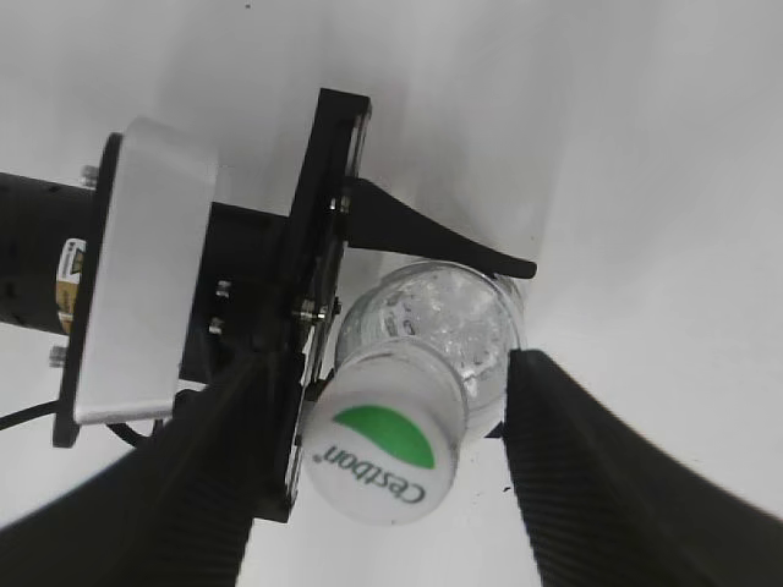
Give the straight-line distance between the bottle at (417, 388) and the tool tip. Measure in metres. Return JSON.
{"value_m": 0.01}

